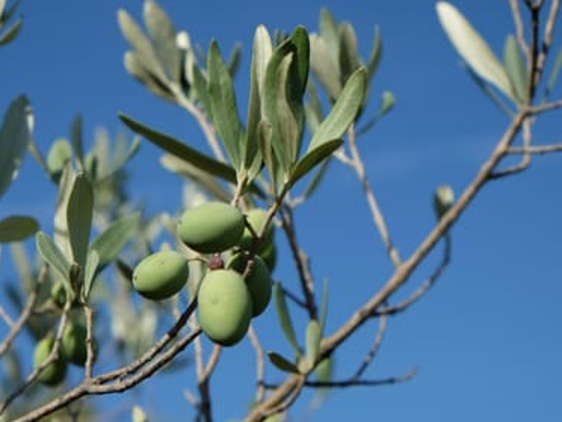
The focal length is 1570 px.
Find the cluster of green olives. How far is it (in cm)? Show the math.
Location: (221, 279)
Opposite edges: (198, 321), (253, 209)
Size in pixels = √((253 - 198)² + (321 - 209)²) = 125 px
Real size ≈ 3.2 cm
Distance = focal length · real size / size in pixels = 1570 · 3.2 / 125 = 40.2 cm
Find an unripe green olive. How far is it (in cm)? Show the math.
Location: (224, 306)
Opposite edges: (221, 269), (227, 345)
Size in pixels = √((227 - 221)² + (345 - 269)²) = 76 px
Real size ≈ 1.9 cm
Distance = focal length · real size / size in pixels = 1570 · 1.9 / 76 = 39.2 cm
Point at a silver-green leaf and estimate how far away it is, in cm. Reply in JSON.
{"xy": [8, 152], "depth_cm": 55.9}
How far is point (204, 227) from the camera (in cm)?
39.9
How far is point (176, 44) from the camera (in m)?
0.670
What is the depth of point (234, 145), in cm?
42.6
